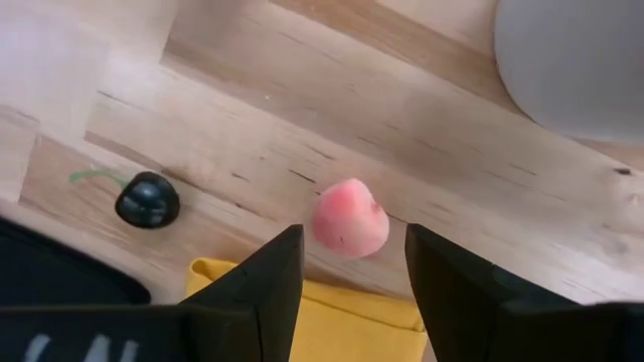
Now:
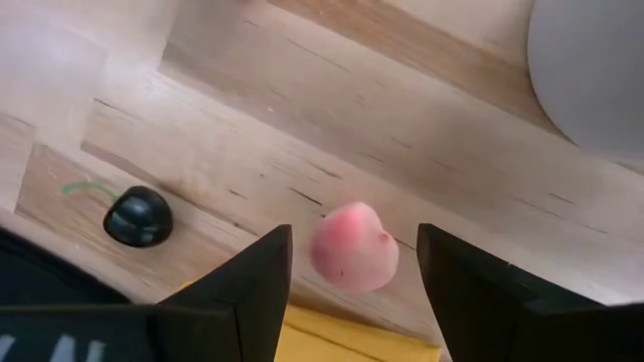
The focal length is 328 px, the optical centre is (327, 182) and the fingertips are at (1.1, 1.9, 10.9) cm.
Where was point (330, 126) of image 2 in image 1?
[325, 111]
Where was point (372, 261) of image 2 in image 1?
[367, 230]
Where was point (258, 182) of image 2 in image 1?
[259, 165]
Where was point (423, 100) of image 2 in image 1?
[407, 87]
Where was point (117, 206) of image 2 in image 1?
[128, 190]
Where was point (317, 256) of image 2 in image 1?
[316, 228]
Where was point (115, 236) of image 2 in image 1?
[126, 218]
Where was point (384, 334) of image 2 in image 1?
[377, 299]
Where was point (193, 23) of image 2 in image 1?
[194, 18]
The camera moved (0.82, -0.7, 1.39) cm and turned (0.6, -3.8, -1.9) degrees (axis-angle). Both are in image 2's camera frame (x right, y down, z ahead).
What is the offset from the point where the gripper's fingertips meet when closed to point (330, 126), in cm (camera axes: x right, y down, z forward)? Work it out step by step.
Match in image 1: (325, 111)
Lens distortion: small
With the camera's turn undone = (325, 111) rotated by (-0.6, 3.8, 1.9) degrees = (349, 115)
Parallax in x = 349 - 330 = 19 px
Pixels from centre = 349 - 327 = 22 px
Depth = (focal length · move right - pixels from centre · move ahead) / parallax = (328 · 0.82 - 22 · 1.39) / 19 = (268.96 - 30.58) / 19 = 238.38 / 19 = 12.5 cm
Right of the camera = (x - centre x) · depth / focal length = (330 - 327) · 12.5 / 328 = 0.1 cm
Down from the camera = (y - centre y) · depth / focal length = (126 - 182) · 12.5 / 328 = -2.1 cm
Offset = (right, down, depth) - fingertips = (0.1, -2.1, 12.5) - (1.1, 1.9, 10.9) = (-1.0, -4.0, 1.6) cm
Between the fingers? no
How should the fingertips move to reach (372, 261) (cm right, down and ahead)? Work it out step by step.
Match in image 1: (367, 230)
Lens distortion: small
With the camera's turn undone = (367, 230) rotated by (-0.6, 3.8, 1.9) degrees = (388, 236)
Parallax in y = 236 - 261 = -25 px
Pixels from centre = 236 - 182 = 54 px
Depth = (focal length · move down - pixels from centre · move ahead) / parallax = (328 · (-0.7) - 54 · 1.39) / (-25) = (-229.6 - 75.06) / (-25) = -304.66 / (-25) = 12.2 cm
Right of the camera = (x - centre x) · depth / focal length = (372 - 327) · 12.2 / 328 = 1.7 cm
Down from the camera = (y - centre y) · depth / focal length = (261 - 182) · 12.2 / 328 = 2.9 cm
Offset = (right, down, depth) - fingertips = (1.7, 2.9, 12.2) - (1.1, 1.9, 10.9) = (0.6, 1.0, 1.3) cm
Between the fingers? maybe
